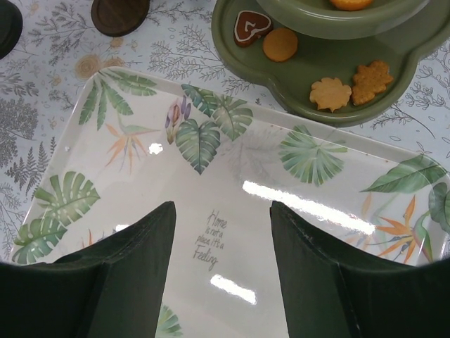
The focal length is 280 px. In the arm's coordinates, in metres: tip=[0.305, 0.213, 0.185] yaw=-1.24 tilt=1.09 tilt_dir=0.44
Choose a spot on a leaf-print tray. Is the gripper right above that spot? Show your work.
Leaf-print tray: pixel (148, 141)
Going straight down, the gripper lands at: (254, 219)
Gap right in the image: about -0.131 m
Gap up in the image: about 0.097 m
Image right, in the arm's axes = (cos(yaw), sin(yaw)) = (cos(-1.24), sin(-1.24)) = (0.325, -0.946)
Image up, in the arm's axes = (-sin(yaw), cos(yaw)) = (0.946, 0.325)
Move = gap right * image right + gap up * image up = -0.131 * (0.325, -0.946) + 0.097 * (0.946, 0.325) = (0.049, 0.155) m
New position = tip + move = (0.305, 0.213) + (0.049, 0.155) = (0.354, 0.368) m
Length of the move = sqrt(0.049^2 + 0.155^2) = 0.163 m
Lined up (within 0.02 m)? 0.163 >= 0.02, so no
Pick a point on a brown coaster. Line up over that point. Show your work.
Brown coaster: pixel (116, 17)
Going straight down, the gripper lands at: (254, 219)
Gap right in the image: about -0.191 m
Gap up in the image: about 0.282 m
Image right, in the arm's axes = (cos(yaw), sin(yaw)) = (cos(-1.24), sin(-1.24)) = (0.325, -0.946)
Image up, in the arm's axes = (-sin(yaw), cos(yaw)) = (0.946, 0.325)
Move = gap right * image right + gap up * image up = -0.191 * (0.325, -0.946) + 0.282 * (0.946, 0.325) = (0.205, 0.272) m
New position = tip + move = (0.305, 0.213) + (0.205, 0.272) = (0.510, 0.485) m
Length of the move = sqrt(0.205^2 + 0.272^2) = 0.341 m
Lined up before moving (within 0.02 m)? 0.341 >= 0.02, so no
